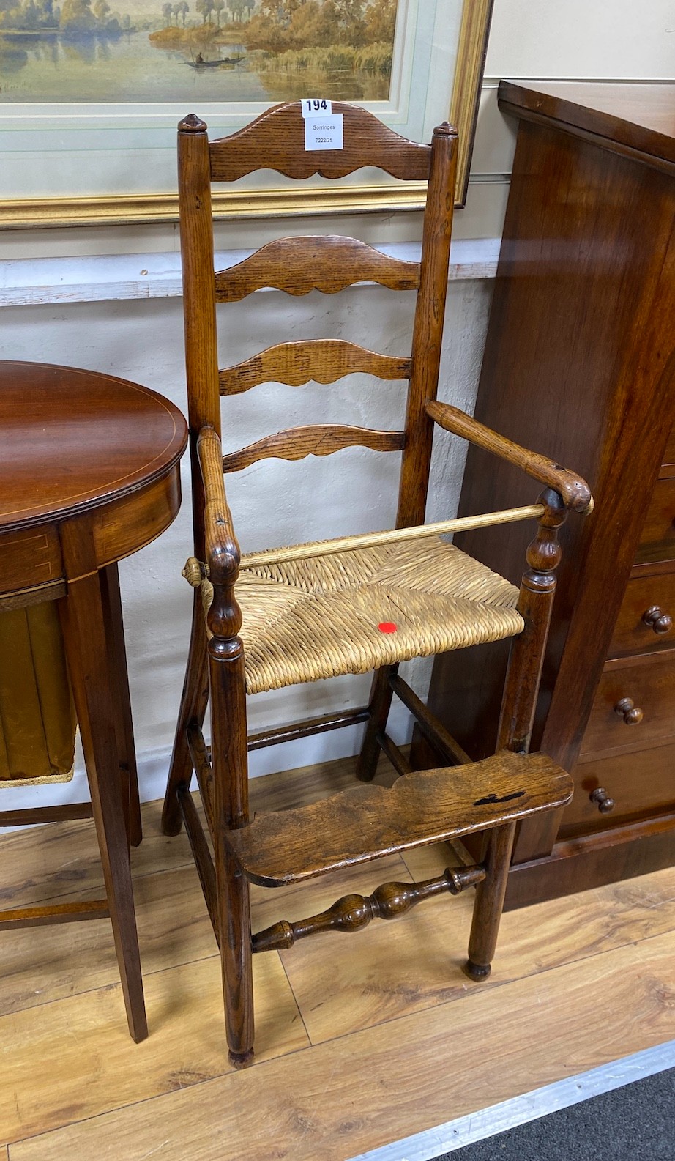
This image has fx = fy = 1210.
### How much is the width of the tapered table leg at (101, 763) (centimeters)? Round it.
around 3 cm

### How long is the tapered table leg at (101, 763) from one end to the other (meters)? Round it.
around 0.60 m

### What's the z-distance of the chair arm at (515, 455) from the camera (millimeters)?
around 1535 mm

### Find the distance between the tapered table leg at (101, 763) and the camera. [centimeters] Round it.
around 143 cm

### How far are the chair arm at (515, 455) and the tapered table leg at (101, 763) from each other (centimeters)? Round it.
around 64 cm

